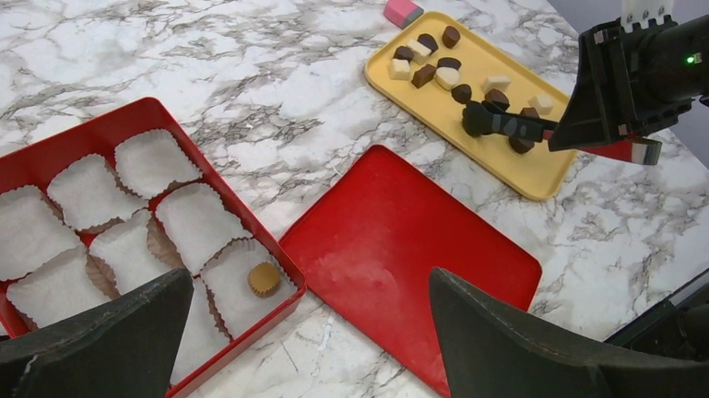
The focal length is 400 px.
The gripper backs away from the red box located at <32, 165> by moving to the right.
Sideways direction for the red lid to reach alignment with the gripper, in image terms: left.
Vertical direction in the photo, the red box located at <32, 165> to the red lid: down.
